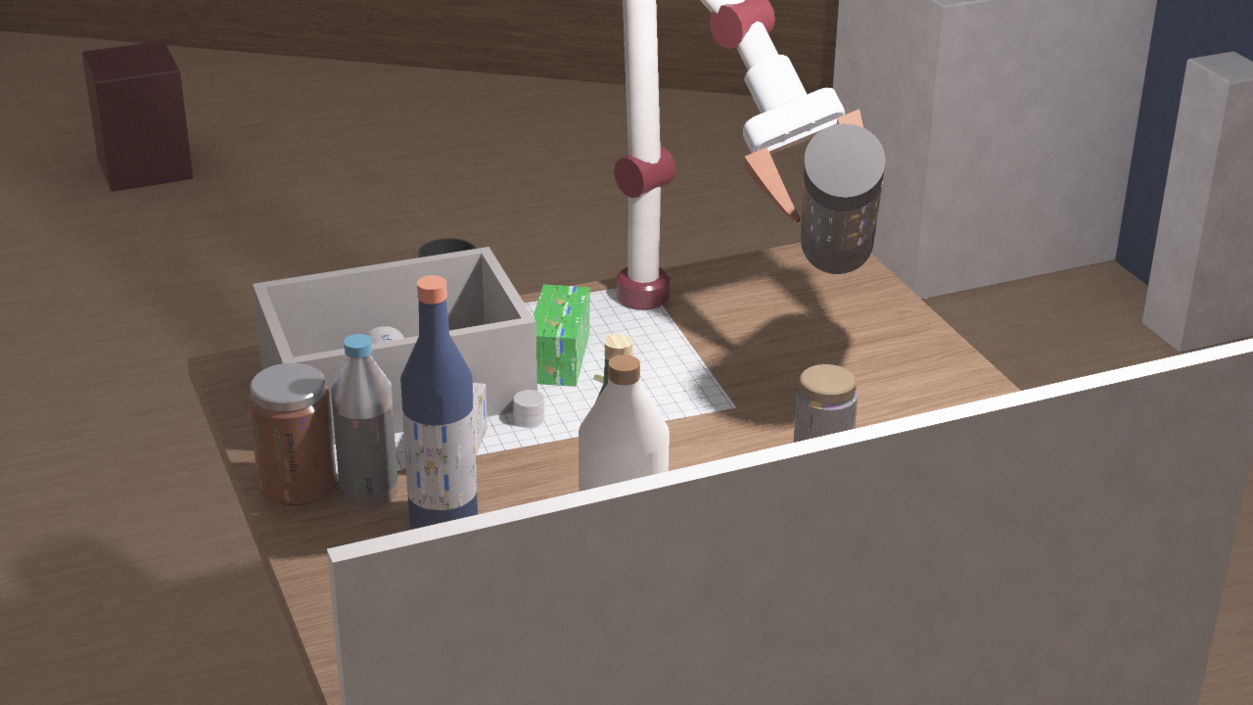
<question>Checking: how far is the bottle at 438,417 from my camera right now?</question>
<answer>198 centimetres</answer>
<question>Compute the depth of the box at 561,333 in camera coordinates.</question>
<answer>231 centimetres</answer>
<question>How far are point 343,401 and point 242,330 from each other?</question>
<answer>203 centimetres</answer>
<question>Please tell me the depth of point 271,318 as seen from the camera.</question>
<answer>224 centimetres</answer>
